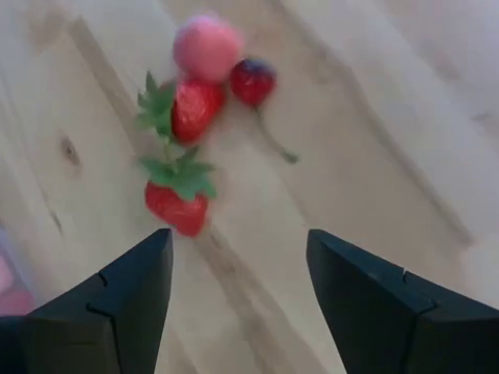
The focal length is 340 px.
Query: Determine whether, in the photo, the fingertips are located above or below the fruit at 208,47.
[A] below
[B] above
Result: A
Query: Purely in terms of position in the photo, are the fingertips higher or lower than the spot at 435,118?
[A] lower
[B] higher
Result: A
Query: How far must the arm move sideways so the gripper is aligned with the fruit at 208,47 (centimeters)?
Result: 1.5 centimeters to the left
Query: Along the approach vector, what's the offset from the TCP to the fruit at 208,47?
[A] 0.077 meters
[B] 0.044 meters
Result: A
